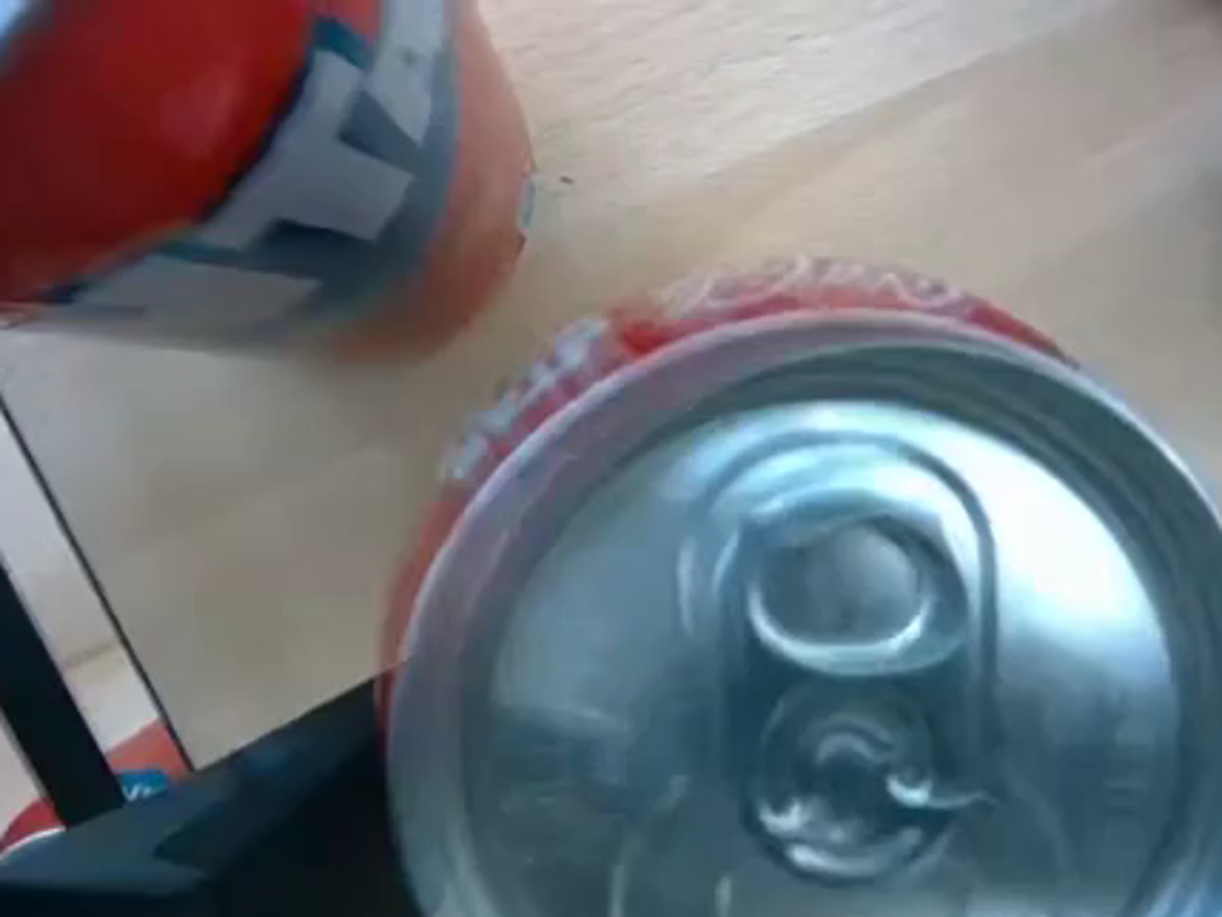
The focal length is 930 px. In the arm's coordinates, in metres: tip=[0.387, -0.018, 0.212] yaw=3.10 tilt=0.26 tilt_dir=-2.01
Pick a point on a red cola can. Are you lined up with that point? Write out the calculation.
Red cola can: at (836, 684)
Where the gripper would land: (785, 682)
Offset right in the image ≈ -0.003 m
Offset up in the image ≈ 0.011 m
Image right, in the arm's axes = (cos(yaw), sin(yaw)) = (cos(3.10), sin(3.10)) = (-0.999, 0.042)
Image up, in the arm's axes = (-sin(yaw), cos(yaw)) = (-0.042, -0.999)
Move = offset right · image right + offset up · image up = -0.003 · (-0.999, 0.042) + 0.011 · (-0.042, -0.999) = (0.003, -0.011) m
Target = tip + move = (0.387, -0.018) + (0.003, -0.011) = (0.390, -0.029) m
Distance to move = √(0.003² + (-0.011)²) = 0.011 m
Lined up (within 0.02 m)? 0.011 < 0.02, so yes
